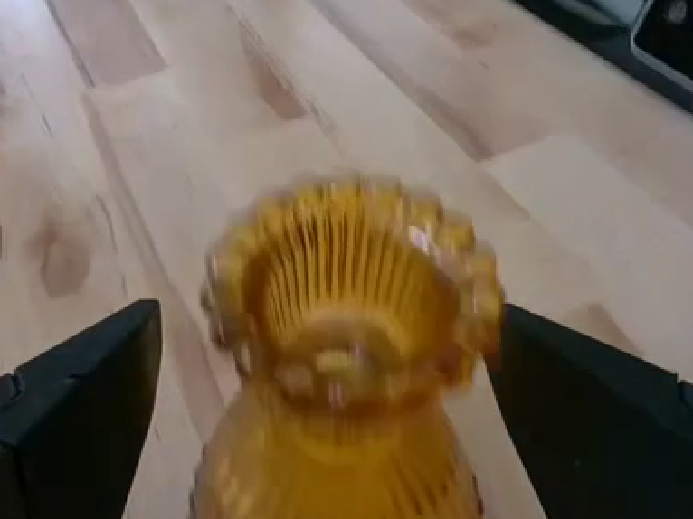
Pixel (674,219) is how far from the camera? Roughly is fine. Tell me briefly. 25 cm from the camera.
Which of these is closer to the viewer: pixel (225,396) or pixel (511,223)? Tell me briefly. It looks like pixel (225,396) is nearer.
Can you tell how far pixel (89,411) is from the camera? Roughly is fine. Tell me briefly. The camera is 7 cm from pixel (89,411).
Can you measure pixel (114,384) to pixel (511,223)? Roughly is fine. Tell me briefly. Best guess: 19 cm.
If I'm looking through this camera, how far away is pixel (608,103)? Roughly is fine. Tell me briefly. It's 30 cm away.
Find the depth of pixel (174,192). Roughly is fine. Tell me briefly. 24 cm or so.
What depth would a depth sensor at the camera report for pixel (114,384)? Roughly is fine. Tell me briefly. Looks like 8 cm.
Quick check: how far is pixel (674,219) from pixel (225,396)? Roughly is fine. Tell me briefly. It's about 19 cm.
